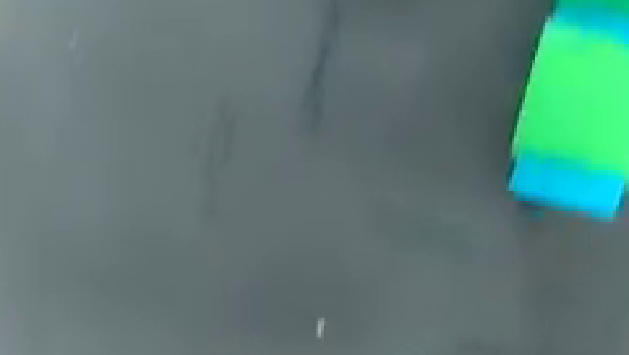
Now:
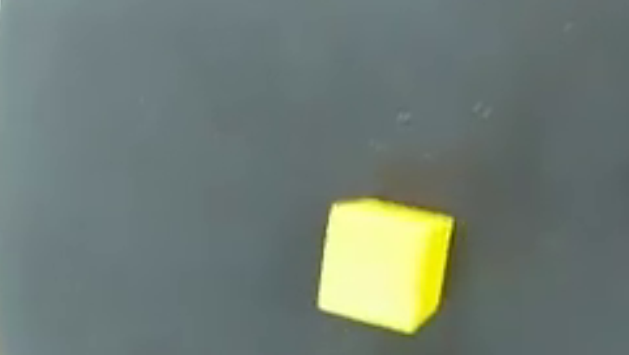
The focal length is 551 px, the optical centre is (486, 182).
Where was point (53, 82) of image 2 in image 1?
[29, 276]
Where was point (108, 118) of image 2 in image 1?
[92, 350]
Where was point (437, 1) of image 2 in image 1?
out of view
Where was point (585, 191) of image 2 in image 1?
out of view
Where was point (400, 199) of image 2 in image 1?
out of view
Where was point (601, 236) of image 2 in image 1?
out of view
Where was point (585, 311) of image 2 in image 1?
out of view
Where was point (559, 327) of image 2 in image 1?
out of view
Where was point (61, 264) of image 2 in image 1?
out of view
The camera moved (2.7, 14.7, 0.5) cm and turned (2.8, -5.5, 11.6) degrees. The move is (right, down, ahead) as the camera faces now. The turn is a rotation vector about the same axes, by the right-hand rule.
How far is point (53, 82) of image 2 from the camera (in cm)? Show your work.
Match in image 1: (29, 276)
Lens distortion: too large to triangulate
Estimated depth ≈ 20.7 cm
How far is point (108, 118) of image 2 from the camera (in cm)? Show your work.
Match in image 1: (92, 350)
Lens distortion: too large to triangulate
Estimated depth ≈ 20.1 cm
